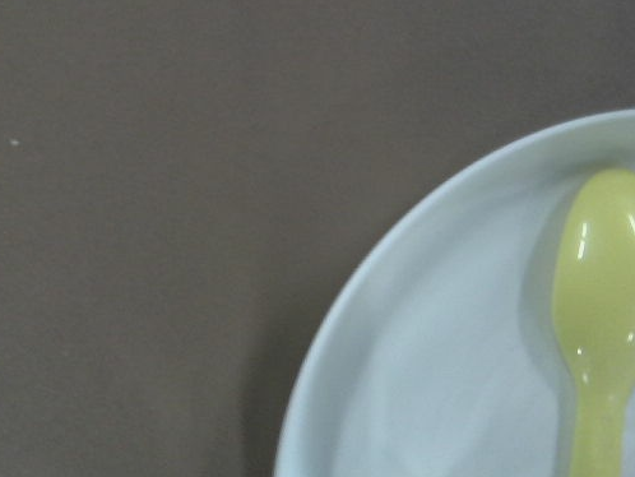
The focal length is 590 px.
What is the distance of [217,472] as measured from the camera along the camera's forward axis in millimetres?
154

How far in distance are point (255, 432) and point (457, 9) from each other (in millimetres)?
121

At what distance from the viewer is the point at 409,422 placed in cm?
15.8

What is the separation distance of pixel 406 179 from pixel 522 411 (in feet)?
0.239

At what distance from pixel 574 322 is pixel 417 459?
0.056 m

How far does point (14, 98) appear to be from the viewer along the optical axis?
13.8cm

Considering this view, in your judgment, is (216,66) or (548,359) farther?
(548,359)

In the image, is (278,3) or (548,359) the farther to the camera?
(548,359)

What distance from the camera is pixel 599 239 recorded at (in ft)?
0.517

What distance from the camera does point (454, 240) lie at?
155mm

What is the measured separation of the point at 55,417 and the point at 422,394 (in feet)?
0.308

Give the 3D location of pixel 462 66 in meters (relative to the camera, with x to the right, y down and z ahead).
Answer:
(0.037, -0.044, 0.152)

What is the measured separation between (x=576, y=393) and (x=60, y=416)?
13.7 cm

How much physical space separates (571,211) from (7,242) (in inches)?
5.65

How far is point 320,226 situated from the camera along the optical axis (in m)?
0.151

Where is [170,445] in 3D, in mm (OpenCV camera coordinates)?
(-38, 53, 152)

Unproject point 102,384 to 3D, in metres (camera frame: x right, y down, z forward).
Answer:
(-0.054, 0.036, 0.148)

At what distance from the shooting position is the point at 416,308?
15.5cm

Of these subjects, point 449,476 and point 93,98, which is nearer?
point 93,98

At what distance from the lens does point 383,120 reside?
0.150m

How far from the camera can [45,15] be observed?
137 mm
